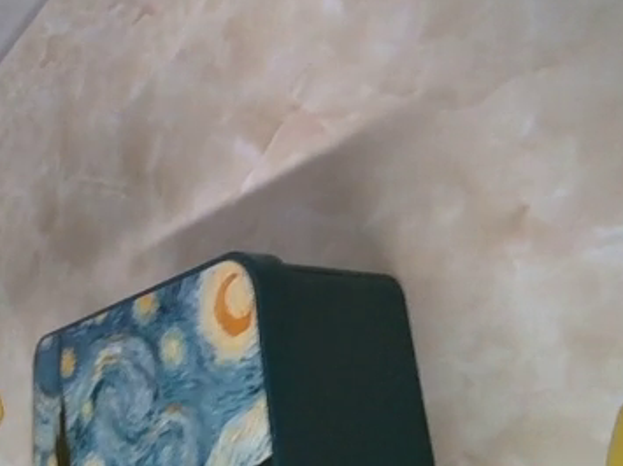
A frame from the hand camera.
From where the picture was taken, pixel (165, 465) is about twenty-four centimetres away.
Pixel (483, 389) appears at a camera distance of twenty-four centimetres.
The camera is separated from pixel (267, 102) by thirty-four centimetres.
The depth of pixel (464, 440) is twenty-five centimetres.
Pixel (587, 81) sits twenty-three centimetres from the camera.
